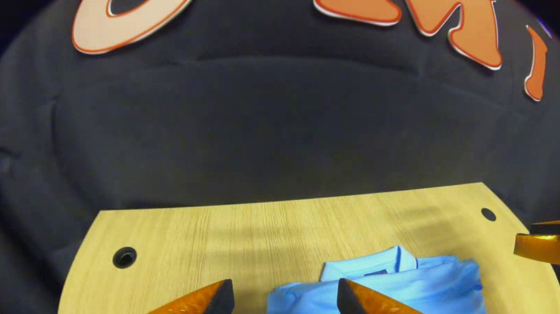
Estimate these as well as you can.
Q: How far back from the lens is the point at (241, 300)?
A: The camera is 24 cm from the point at (241, 300).
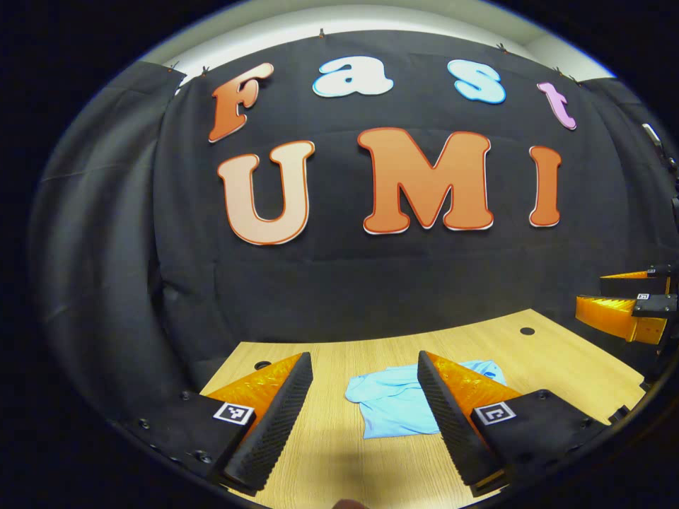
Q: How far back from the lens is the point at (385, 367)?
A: The camera is 52 cm from the point at (385, 367).
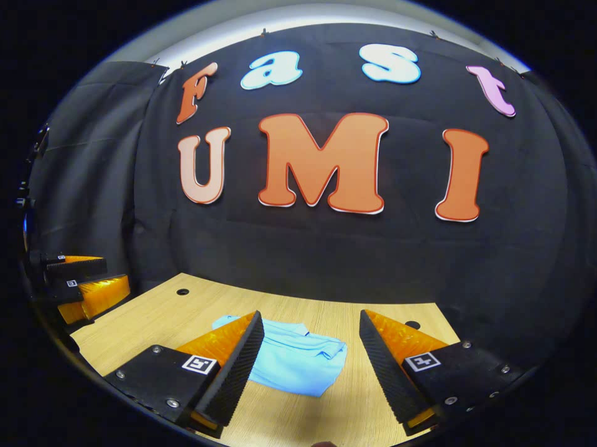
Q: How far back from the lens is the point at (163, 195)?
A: The camera is 74 cm from the point at (163, 195).
